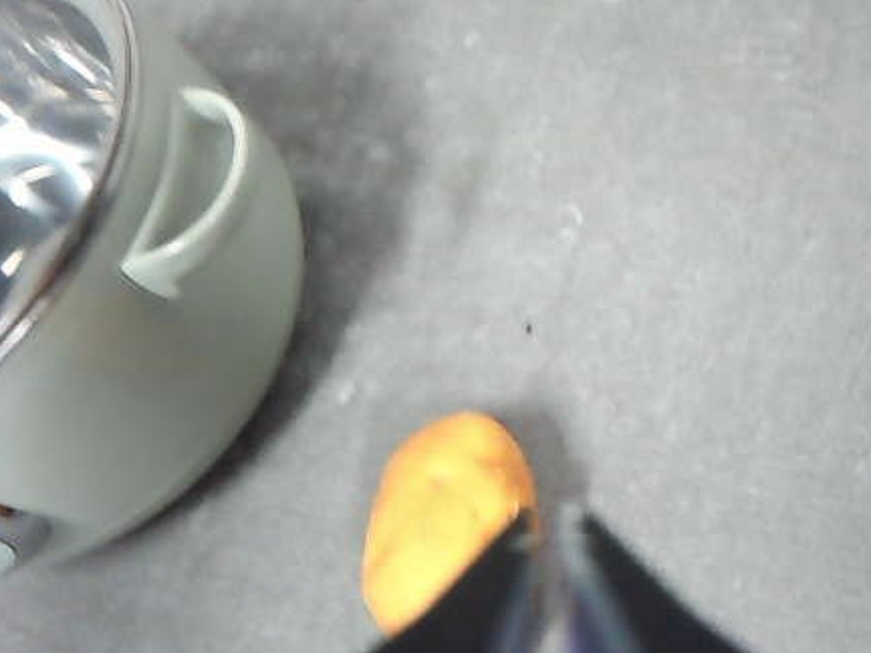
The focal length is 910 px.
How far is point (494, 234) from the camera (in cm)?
41.4
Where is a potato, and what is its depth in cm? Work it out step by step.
Pixel: (440, 506)
Edges: (360, 577), (511, 434)
Span in pixels = √((511 − 360)² + (577 − 434)²) = 208 px
Actual span ≈ 7.3 cm
Distance from the camera = focal length × actual span ÷ span in pixels = 910 × 7.3 ÷ 208 = 31.9 cm
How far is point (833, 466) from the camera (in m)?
0.340
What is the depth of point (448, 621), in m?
0.094
